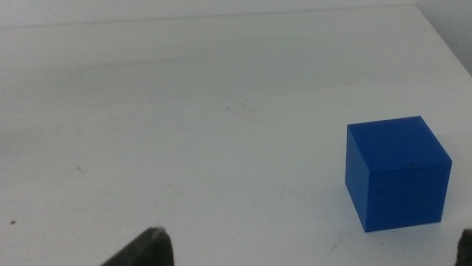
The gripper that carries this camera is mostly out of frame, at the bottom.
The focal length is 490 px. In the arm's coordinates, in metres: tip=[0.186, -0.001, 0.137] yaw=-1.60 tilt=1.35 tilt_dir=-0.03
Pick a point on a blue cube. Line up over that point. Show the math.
Blue cube: pixel (396, 171)
Spot straight below the gripper: below the picture
Gap right in the picture ~ 0.054 m
Gap up in the picture ~ 0.145 m
Picture right, in the arm's axes = (cos(yaw), sin(yaw)) = (cos(-1.60), sin(-1.60)) = (-0.029, -1.000)
Picture up, in the arm's axes = (-sin(yaw), cos(yaw)) = (1.000, -0.029)
Move = gap right * picture right + gap up * picture up = 0.054 * (-0.029, -1.000) + 0.145 * (1.000, -0.029) = (0.143, -0.058) m
Goal = tip + move = (0.186, -0.001) + (0.143, -0.058) = (0.329, -0.059) m
Length of the move = sqrt(0.143**2 + (-0.058)**2) = 0.154 m
Lined up already (within 0.02 m)? 0.154 >= 0.02, so no
